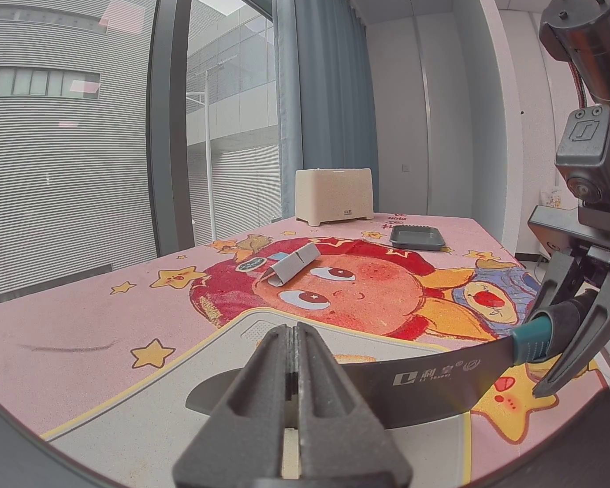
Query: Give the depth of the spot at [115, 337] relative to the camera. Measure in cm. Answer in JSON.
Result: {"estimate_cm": 16.7}
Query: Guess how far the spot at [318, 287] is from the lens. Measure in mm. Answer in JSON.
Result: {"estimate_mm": 291}
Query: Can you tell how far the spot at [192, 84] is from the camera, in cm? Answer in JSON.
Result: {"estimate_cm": 74.3}
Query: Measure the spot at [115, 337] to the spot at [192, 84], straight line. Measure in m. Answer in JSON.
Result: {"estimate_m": 0.994}
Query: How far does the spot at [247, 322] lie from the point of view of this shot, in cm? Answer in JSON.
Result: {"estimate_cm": 21.2}
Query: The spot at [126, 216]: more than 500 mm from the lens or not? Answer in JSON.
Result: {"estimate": true}
